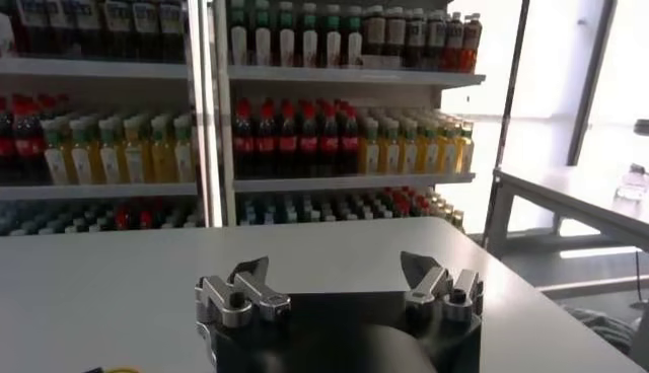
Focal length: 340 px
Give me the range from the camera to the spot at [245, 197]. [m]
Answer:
1.364
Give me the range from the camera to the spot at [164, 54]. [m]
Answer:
1.022
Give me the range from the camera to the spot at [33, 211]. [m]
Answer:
1.174
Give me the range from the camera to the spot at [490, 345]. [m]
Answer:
0.347
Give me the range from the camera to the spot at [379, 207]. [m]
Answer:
1.301
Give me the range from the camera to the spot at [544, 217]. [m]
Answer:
2.268
